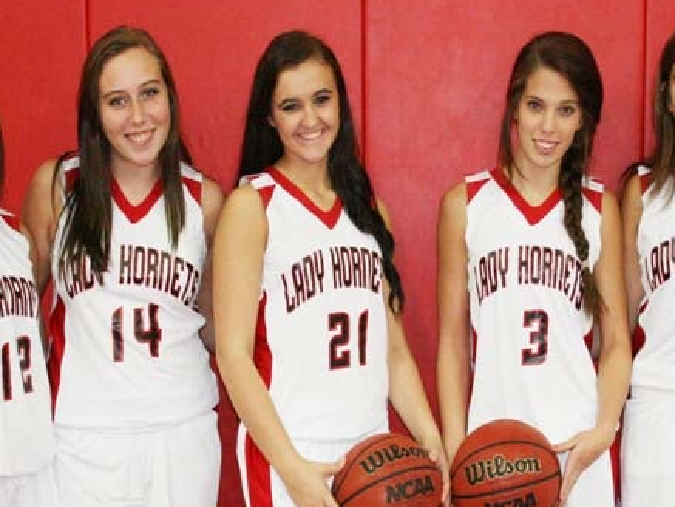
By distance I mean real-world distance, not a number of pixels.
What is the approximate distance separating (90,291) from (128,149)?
0.30 metres

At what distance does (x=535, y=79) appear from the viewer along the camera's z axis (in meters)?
2.10

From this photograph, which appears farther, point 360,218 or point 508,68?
point 508,68

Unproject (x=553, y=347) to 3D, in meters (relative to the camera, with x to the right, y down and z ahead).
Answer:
(0.45, 0.20, 2.08)

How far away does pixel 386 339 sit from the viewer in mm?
2115

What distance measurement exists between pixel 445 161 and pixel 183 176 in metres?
0.68

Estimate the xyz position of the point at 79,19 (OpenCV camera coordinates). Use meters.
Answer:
(-0.63, -0.57, 2.58)

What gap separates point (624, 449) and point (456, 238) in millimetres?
577

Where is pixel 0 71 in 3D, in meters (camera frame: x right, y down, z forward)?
(-0.83, -0.45, 2.61)

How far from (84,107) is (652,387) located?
1.30m

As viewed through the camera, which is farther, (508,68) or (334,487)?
(508,68)

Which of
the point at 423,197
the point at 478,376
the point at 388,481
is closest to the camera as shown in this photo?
the point at 388,481

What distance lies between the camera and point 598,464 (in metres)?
2.04

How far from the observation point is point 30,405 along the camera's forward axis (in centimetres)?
203

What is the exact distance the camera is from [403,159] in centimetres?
253

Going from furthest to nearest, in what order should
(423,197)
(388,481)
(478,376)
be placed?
1. (423,197)
2. (478,376)
3. (388,481)

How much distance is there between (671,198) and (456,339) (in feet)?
1.81

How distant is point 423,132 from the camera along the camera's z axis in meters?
2.52

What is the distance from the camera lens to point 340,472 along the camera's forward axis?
1870mm

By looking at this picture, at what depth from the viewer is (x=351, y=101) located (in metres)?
2.53

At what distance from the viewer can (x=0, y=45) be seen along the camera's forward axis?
2.61 m

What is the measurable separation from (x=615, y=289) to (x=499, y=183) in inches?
13.6

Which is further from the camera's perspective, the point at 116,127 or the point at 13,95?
the point at 13,95
